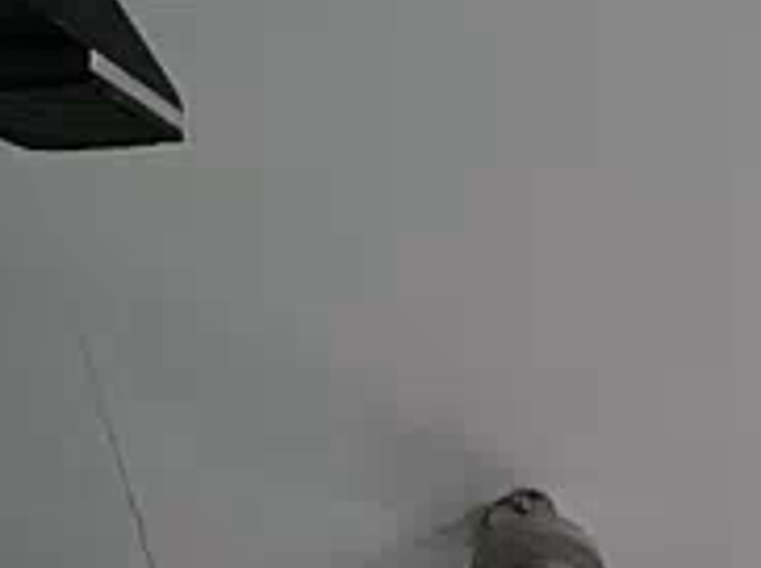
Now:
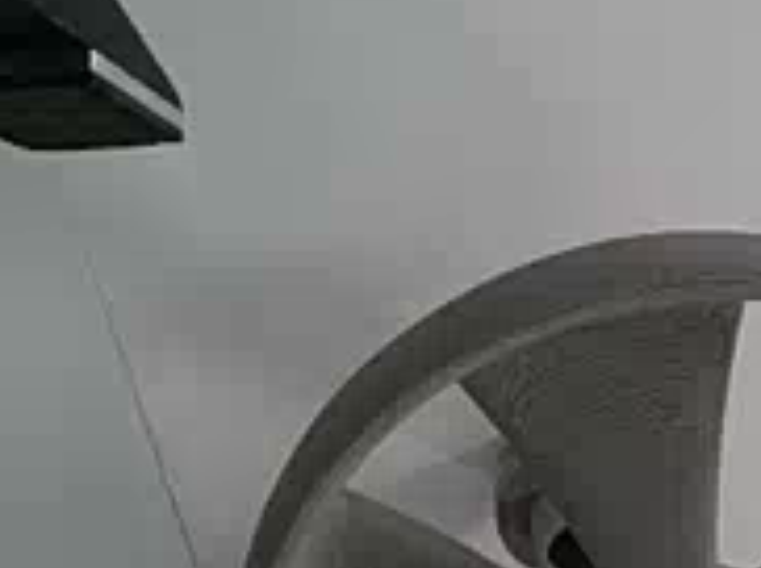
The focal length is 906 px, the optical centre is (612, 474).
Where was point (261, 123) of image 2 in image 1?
[254, 208]
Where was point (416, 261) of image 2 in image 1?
[400, 341]
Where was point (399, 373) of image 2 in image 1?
moved
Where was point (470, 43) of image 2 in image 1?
[459, 138]
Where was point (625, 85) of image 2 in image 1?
[607, 180]
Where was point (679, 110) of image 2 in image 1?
[659, 204]
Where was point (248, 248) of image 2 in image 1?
[237, 326]
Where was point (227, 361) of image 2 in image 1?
[212, 434]
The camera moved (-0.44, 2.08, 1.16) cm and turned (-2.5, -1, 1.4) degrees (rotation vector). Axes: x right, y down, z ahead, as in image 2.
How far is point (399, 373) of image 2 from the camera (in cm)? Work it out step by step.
Match in image 1: it moved, so can't triangulate
Estimated depth ~ 24.4 cm
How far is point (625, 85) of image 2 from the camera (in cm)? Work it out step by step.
Match in image 1: (607, 180)
Lens distortion: small
Without the rotation = (607, 180) rotated by (2.5, 1, -1.4) degrees = (615, 136)
Parallax in y = 136 - 85 = 51 px
Pixels from centre = 136 - 474 = -338 px
Depth = (focal length * move down - pixels from centre * move ahead) / parallax = (906 * 2.08 - (-338) * 1.16) / 51 = (1884.48 - (-392.08)) / 51 = 2276.56 / 51 = 44.6 cm
